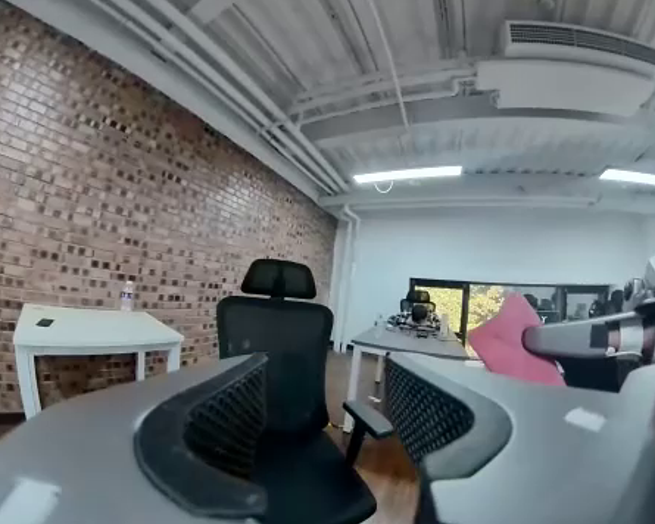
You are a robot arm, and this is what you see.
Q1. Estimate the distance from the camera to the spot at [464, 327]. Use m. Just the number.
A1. 3.20

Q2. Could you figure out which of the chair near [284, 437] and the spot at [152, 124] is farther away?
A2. spot at [152, 124]

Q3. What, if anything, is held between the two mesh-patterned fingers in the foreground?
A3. Nothing is held between the two foreground fingers.

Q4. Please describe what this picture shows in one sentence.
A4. The picture shows an office-like room with a brick wall, light-coloured tables, a black mesh chair and a pink-red item at the right, seen past two mesh-patterned gripper fingers.

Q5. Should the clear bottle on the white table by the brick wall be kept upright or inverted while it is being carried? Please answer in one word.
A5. Upright

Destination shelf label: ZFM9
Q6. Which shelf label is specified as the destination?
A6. Shelf ZFM9

